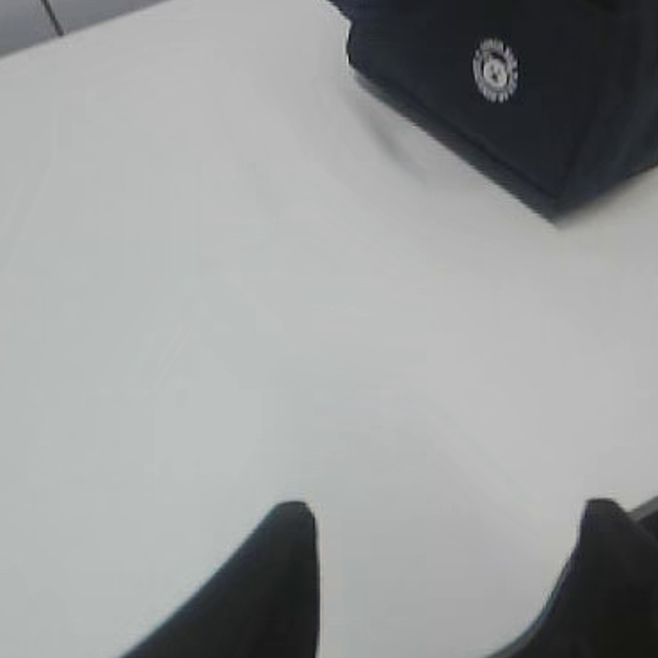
[request] How much more must the gripper move forward for its fingers to be level with the small round white logo at <495, 63>?
[reply] 40.0 cm
[request] On which side, left or right, of the fingers is the small round white logo at <495, 63>?
[reply] right
[request] Camera frame question: should the TCP go up or down to point at the small round white logo at <495, 63>?
[reply] up
